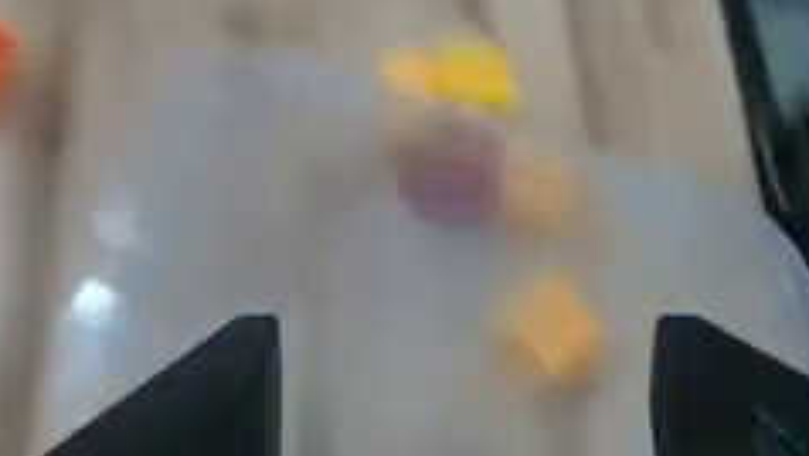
Judging by the image, how wide do you think the small yellow cube @ (548, 321) is? Use m. Return JSON.
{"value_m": 0.040}
Estimate depth: the small yellow cube @ (548, 321). Use m. Return JSON.
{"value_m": 0.417}
